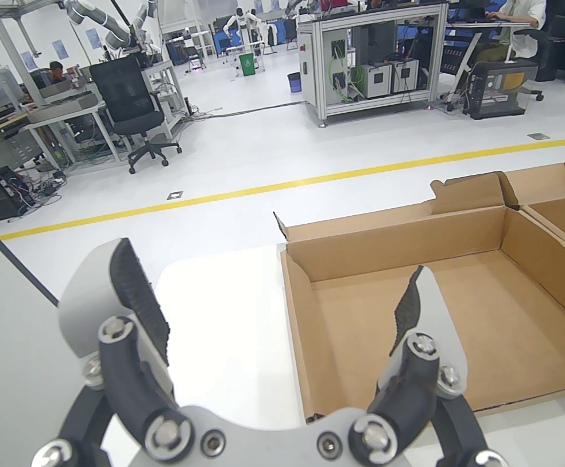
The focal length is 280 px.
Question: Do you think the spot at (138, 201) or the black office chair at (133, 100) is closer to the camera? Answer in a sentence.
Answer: Of the spot at (138, 201) and the black office chair at (133, 100), the shallower in depth is the spot at (138, 201).

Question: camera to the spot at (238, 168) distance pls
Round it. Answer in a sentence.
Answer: The spot at (238, 168) lies at roughly 2.6 m from the camera.

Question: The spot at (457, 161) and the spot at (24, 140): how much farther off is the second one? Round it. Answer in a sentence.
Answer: The front-to-back separation from the spot at (457, 161) back to the spot at (24, 140) is 1.1 m.

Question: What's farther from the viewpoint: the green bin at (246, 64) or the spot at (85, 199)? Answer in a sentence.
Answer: Of the green bin at (246, 64) and the spot at (85, 199), the one farther from the camera is the green bin at (246, 64).

